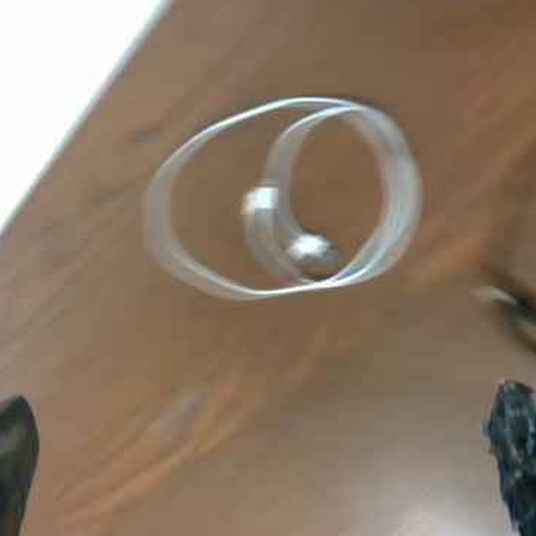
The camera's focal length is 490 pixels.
### Compute the lateral displacement of the white coil at pixel [282, 246] from the center of the fingertips.
A) left 0.9 inches
B) right 0.9 inches
B

### Along the direction of approach, how far does the white coil at pixel [282, 246] lie ahead of the tips?
A) 11.4 inches
B) 5.4 inches
A

